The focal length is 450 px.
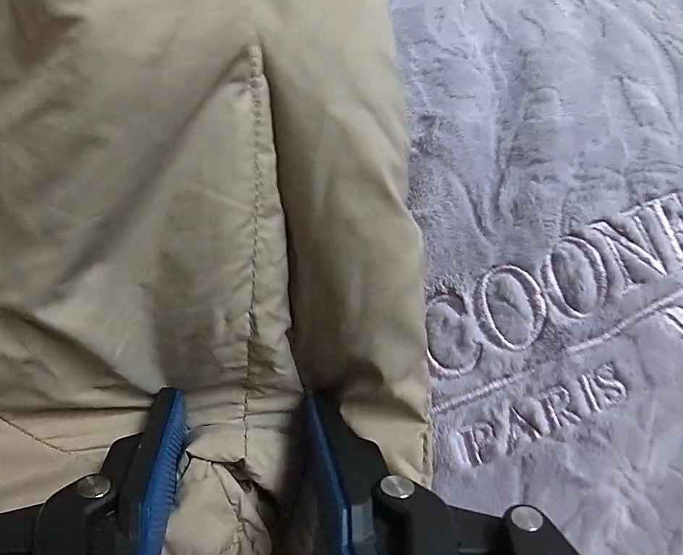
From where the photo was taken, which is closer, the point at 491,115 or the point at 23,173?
the point at 23,173

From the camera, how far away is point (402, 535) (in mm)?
65

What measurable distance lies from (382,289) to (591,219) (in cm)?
10.3

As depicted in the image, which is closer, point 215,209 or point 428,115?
point 215,209

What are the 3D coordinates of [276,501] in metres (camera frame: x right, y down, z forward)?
(-0.015, 0.059, 0.106)

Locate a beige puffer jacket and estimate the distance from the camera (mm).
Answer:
(80, 205), 86 mm

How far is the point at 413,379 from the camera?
3.82 inches

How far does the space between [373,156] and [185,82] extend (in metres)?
0.043

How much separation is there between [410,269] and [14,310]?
0.097m

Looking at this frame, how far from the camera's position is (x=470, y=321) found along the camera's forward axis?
0.481 feet

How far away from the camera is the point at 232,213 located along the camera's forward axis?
94mm

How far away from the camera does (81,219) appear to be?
8.7 centimetres

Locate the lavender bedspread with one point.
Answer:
(617, 53)

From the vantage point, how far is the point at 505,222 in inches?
6.13

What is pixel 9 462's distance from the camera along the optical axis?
3.72 inches

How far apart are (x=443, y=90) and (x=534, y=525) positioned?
0.160 metres

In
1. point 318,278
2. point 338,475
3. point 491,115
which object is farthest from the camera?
point 491,115

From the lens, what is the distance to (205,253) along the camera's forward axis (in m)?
0.095

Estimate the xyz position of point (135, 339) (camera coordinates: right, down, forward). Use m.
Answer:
(-0.050, 0.015, 0.099)
